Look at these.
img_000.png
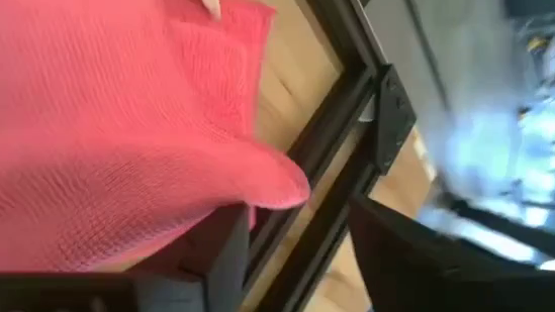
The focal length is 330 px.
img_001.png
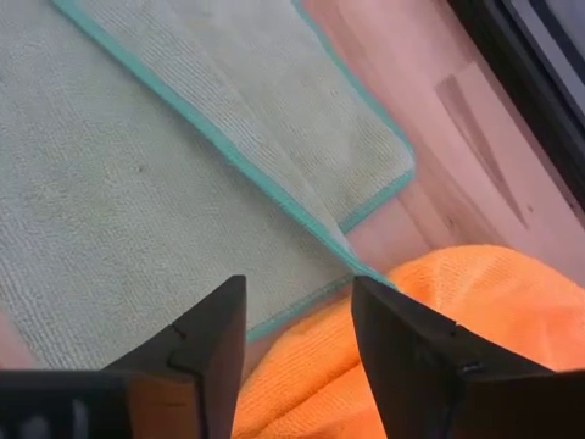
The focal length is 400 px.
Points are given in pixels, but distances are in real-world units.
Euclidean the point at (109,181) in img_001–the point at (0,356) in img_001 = 0.090m
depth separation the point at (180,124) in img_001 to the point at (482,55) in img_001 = 0.068m
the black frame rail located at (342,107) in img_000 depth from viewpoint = 0.226m
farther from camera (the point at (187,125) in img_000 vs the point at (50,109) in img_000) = the point at (187,125) in img_000
